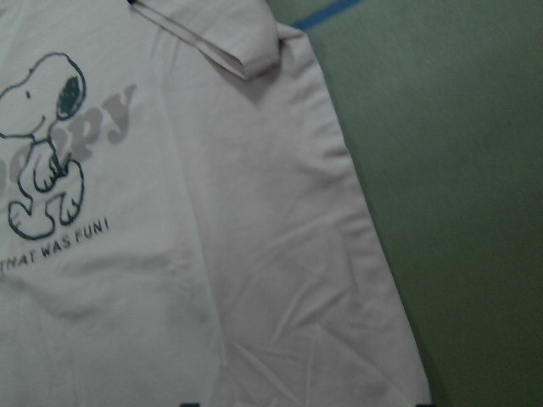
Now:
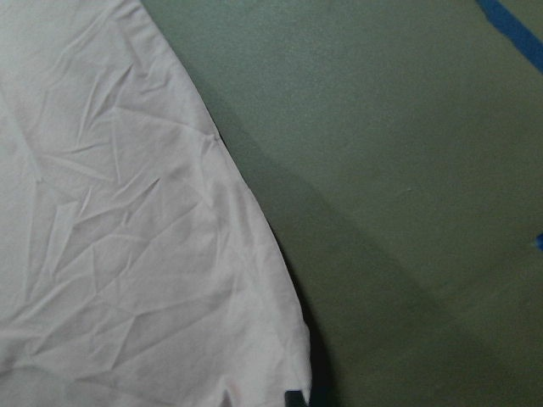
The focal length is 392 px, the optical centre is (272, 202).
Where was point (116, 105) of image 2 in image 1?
[321, 324]
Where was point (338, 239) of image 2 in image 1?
out of view
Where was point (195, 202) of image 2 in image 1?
out of view
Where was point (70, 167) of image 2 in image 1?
[259, 368]
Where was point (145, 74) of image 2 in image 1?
[360, 305]
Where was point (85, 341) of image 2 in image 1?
out of view
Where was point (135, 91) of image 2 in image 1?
[344, 319]
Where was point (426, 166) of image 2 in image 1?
out of view
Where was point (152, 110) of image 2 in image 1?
[358, 350]
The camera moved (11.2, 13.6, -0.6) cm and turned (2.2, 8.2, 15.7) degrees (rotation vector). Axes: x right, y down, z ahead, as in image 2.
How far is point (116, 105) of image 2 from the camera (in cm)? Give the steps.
In image 1: (321, 324)
Lens distortion: small
With the camera's turn undone = (321, 324) rotated by (-2.2, -8.2, -15.7) degrees = (299, 329)
Disparity in y = 329 - 105 = 224 px
Pixels from centre = 329 - 202 = 127 px
Depth = (focal length × move down - pixels from centre × move ahead) / disparity = (392 × 13.6 - 127 × (-0.6)) / 224 = (5331.2 - (-76.2)) / 224 = 5407.4 / 224 = 24.1 cm
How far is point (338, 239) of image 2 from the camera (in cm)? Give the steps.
In image 1: out of view, so can't triangulate
Depth by eye ≈ 19.7 cm
